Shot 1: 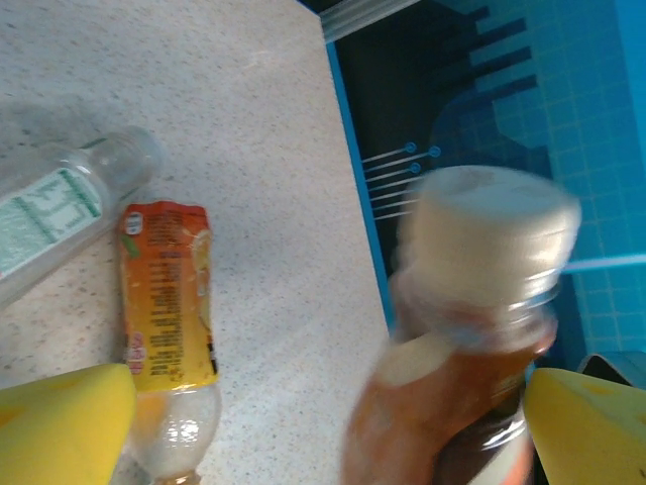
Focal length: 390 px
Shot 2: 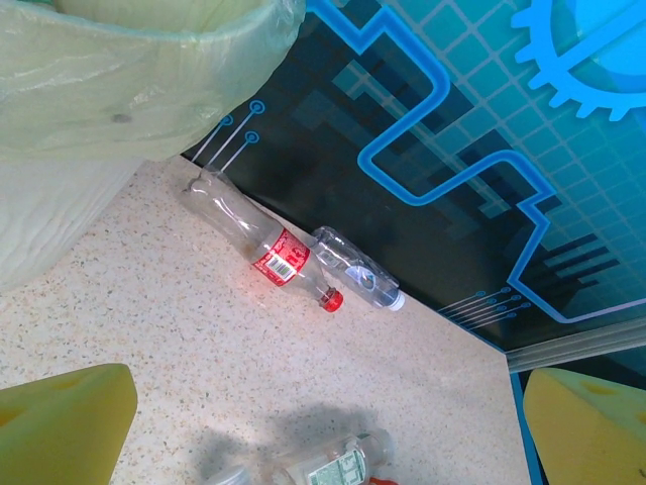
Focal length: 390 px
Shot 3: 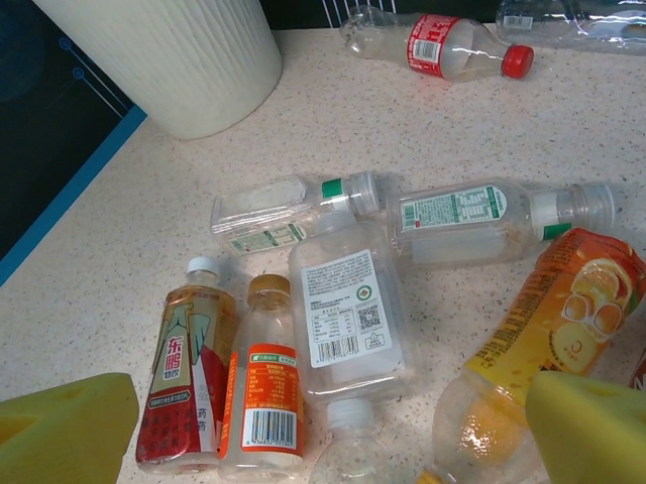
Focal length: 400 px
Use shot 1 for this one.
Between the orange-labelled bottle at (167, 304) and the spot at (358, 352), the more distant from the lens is the spot at (358, 352).
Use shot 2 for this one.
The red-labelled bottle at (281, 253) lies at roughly 47 cm from the camera.
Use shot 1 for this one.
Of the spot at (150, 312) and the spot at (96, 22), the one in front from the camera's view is the spot at (150, 312).
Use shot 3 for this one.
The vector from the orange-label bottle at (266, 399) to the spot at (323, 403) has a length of 4 cm.
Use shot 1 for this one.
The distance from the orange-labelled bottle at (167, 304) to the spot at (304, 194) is 30 cm.
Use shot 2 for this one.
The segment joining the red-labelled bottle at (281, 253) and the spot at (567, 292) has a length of 54 cm.
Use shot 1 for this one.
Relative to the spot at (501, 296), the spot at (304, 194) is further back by 44 cm.
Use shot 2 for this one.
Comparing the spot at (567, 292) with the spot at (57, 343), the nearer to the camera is the spot at (57, 343).
